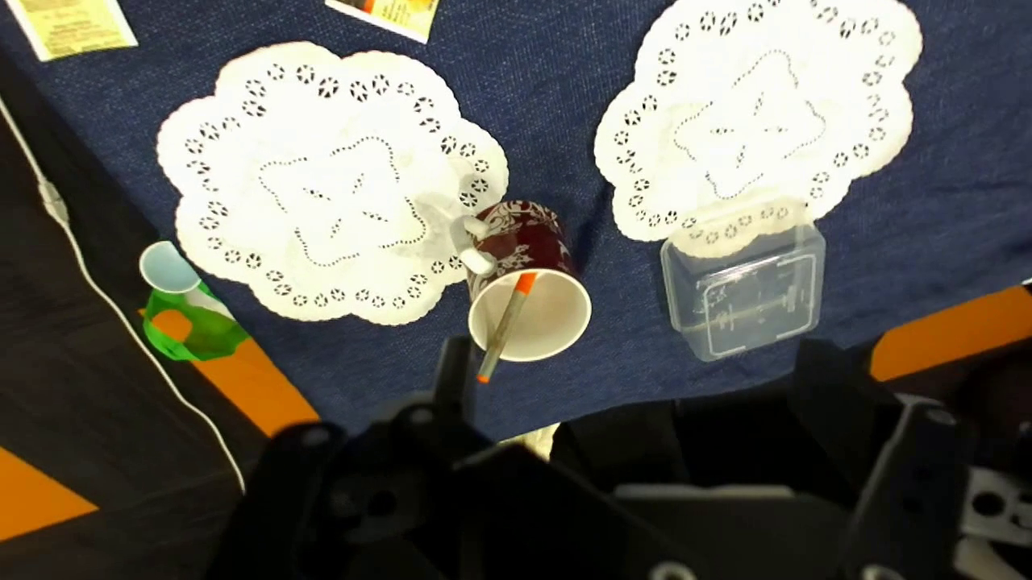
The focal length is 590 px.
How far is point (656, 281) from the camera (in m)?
0.550
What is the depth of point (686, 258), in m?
0.508
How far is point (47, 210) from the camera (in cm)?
113.8
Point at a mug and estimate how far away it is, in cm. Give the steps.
Location: (506, 240)
Edges: (489, 208), (545, 357)
Size in pixels = sqrt((545 - 489)^2 + (357 - 208)^2) = 159 px
Actual size ≈ 12.5 cm
Depth = focal length * actual size / size in pixels = 590 * 12.5 / 159 = 46.4 cm
